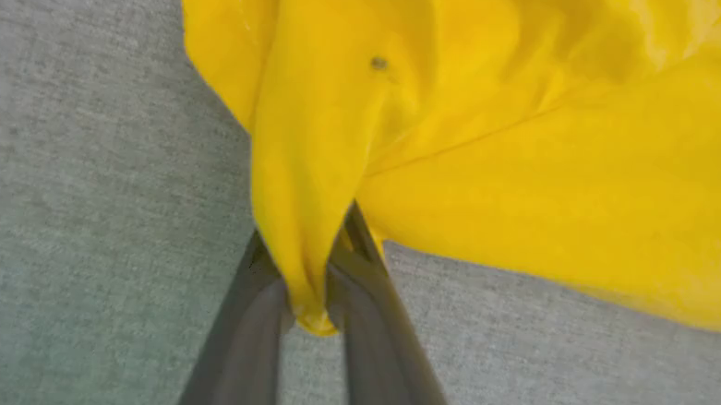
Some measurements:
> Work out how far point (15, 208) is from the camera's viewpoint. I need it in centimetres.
9 cm
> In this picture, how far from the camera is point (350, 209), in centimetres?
10 cm
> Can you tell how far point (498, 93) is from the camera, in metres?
0.11 m
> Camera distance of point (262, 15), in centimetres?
9 cm
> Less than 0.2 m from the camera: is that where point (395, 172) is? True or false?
True
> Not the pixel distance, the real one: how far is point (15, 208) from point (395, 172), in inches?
3 in
